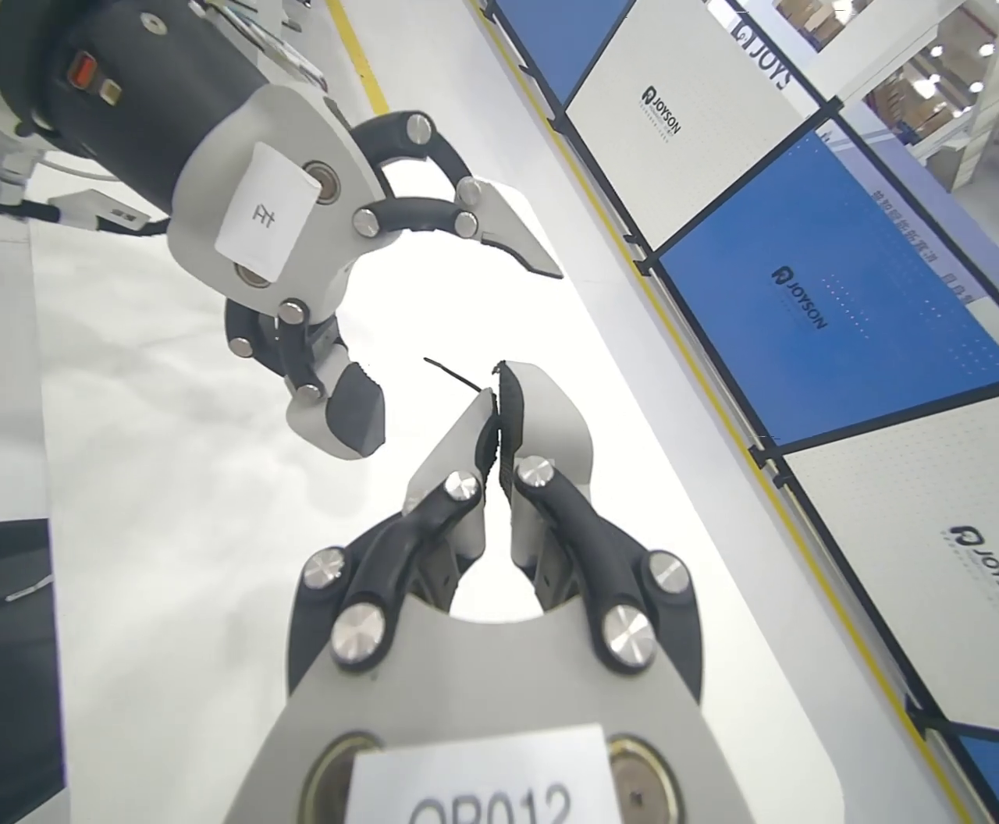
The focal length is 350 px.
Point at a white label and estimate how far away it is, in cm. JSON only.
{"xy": [275, 196], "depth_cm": 11.1}
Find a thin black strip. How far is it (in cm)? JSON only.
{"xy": [820, 115], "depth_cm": 158.2}
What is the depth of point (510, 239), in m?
0.137
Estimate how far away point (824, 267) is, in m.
1.686
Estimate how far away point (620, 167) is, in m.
2.241
